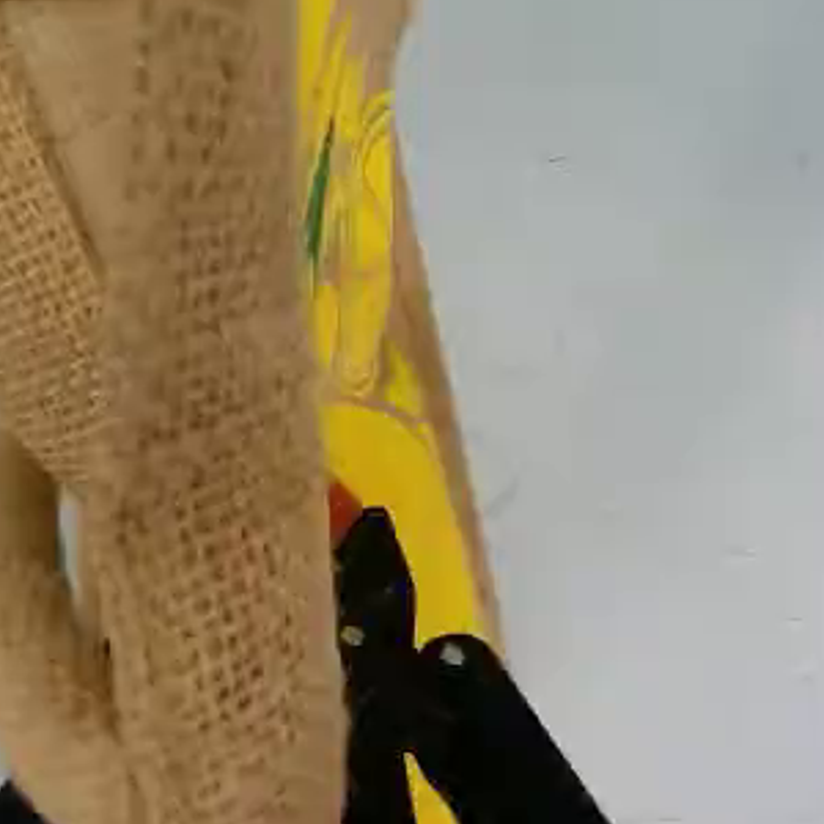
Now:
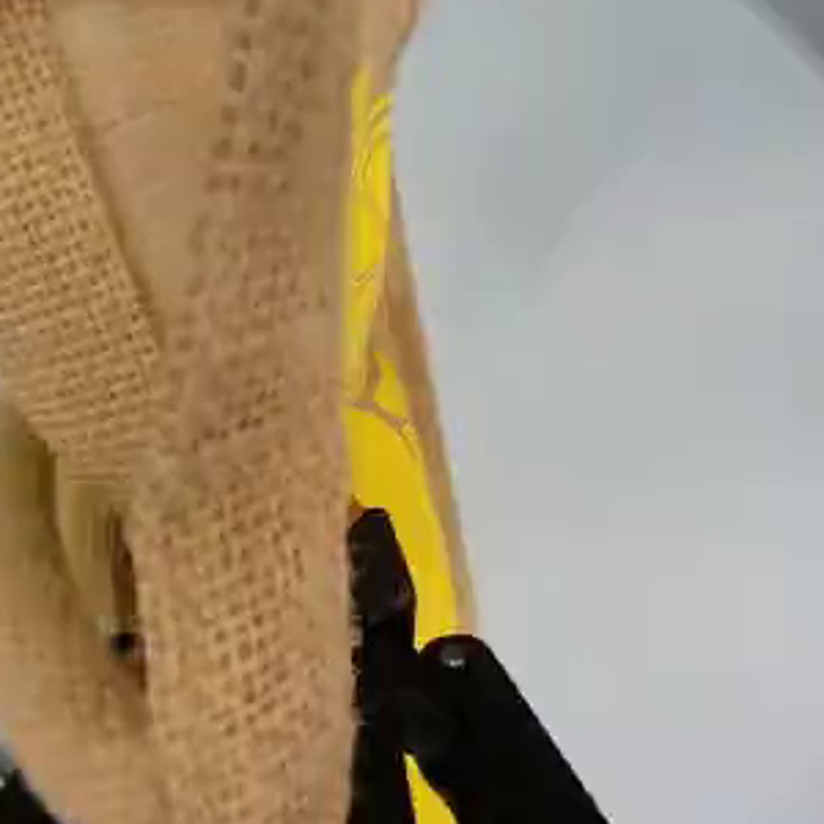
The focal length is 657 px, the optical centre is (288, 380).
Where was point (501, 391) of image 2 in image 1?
[788, 426]
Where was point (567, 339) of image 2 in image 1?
out of view
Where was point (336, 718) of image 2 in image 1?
moved
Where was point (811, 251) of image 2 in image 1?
out of view
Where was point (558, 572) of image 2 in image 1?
out of view
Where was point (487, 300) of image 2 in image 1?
[763, 293]
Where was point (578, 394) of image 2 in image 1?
out of view
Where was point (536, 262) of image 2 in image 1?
out of view
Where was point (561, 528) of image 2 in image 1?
out of view
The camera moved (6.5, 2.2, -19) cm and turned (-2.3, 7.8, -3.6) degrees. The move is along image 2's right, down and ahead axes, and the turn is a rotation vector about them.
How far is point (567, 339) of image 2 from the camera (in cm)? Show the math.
In image 1: out of view, so can't triangulate
Depth by eye ≈ 71.0 cm
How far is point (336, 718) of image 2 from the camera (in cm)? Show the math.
In image 1: it moved, so can't triangulate
Depth by eye ≈ 10.0 cm
